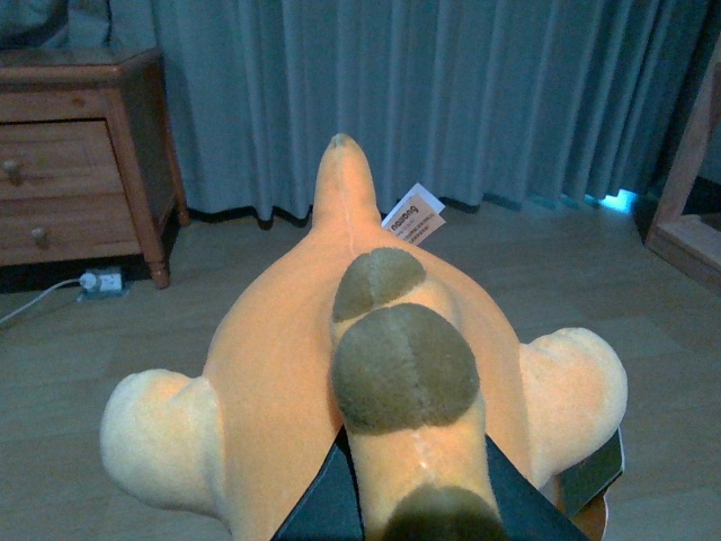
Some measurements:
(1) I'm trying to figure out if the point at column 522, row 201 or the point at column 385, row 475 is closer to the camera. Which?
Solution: The point at column 385, row 475
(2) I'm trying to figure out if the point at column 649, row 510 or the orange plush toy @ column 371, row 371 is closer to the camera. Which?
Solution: The orange plush toy @ column 371, row 371
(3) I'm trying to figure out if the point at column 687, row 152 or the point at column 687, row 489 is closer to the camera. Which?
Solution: The point at column 687, row 489
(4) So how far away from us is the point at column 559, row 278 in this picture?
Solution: 113.2 centimetres
